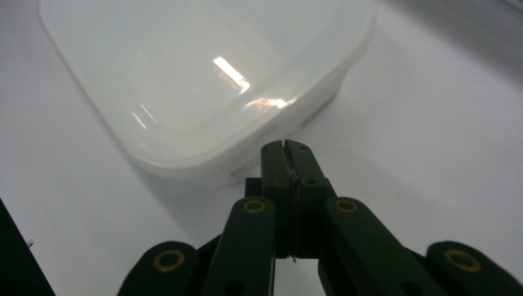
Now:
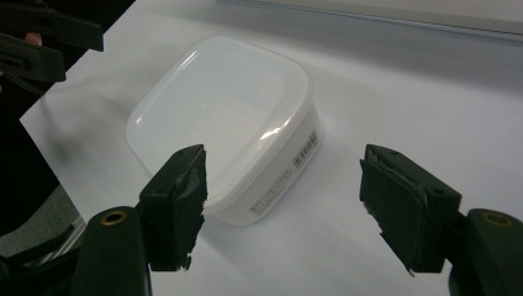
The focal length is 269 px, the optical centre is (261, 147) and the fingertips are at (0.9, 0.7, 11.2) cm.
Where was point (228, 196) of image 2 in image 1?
[213, 162]
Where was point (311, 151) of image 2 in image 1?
[323, 111]
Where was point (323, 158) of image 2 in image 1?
[329, 120]
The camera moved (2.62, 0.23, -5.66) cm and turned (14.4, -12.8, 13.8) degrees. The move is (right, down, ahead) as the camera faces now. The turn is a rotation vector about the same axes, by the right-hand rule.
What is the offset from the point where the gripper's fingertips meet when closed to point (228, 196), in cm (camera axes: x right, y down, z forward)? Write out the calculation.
In image 1: (213, 162)
Lens distortion: small
With the camera's turn undone = (213, 162) rotated by (-14.4, 12.8, -13.8) degrees = (286, 236)
Parallax in x = 286 − 228 = 58 px
Pixels from centre = 286 − 261 = 25 px
Depth = (focal length × move right − pixels from centre × move ahead) / parallax = (269 × 2.62 − 25 × (-5.66)) / 58 = (704.78 − (-141.5)) / 58 = 846.28 / 58 = 14.6 cm
Right of the camera = (x − centre x) × depth / focal length = (228 − 261) × 14.6 / 269 = -1.8 cm
Down from the camera = (y − centre y) × depth / focal length = (196 − 147) × 14.6 / 269 = 2.7 cm
Offset = (right, down, depth) − fingertips = (-1.8, 2.7, 14.6) − (0.9, 0.7, 11.2) = (-2.7, 2.0, 3.4) cm
Is that point where the fingertips would close? no
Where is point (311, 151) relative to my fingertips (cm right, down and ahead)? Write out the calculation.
In image 1: (323, 111)
Lens distortion: small
With the camera's turn undone = (323, 111) rotated by (-14.4, 12.8, -13.8) degrees = (387, 156)
Parallax in x = 387 − 311 = 76 px
Pixels from centre = 387 − 261 = 126 px
Depth = (focal length × move right − pixels from centre × move ahead) / parallax = (269 × 2.62 − 126 × (-5.66)) / 76 = (704.78 − (-713.16)) / 76 = 1417.94 / 76 = 18.7 cm
Right of the camera = (x − centre x) × depth / focal length = (311 − 261) × 18.7 / 269 = 3.5 cm
Down from the camera = (y − centre y) × depth / focal length = (151 − 147) × 18.7 / 269 = 0.3 cm
Offset = (right, down, depth) − fingertips = (3.5, 0.3, 18.7) − (0.9, 0.7, 11.2) = (2.6, -0.4, 7.5) cm
Is that point where the fingertips would close? no
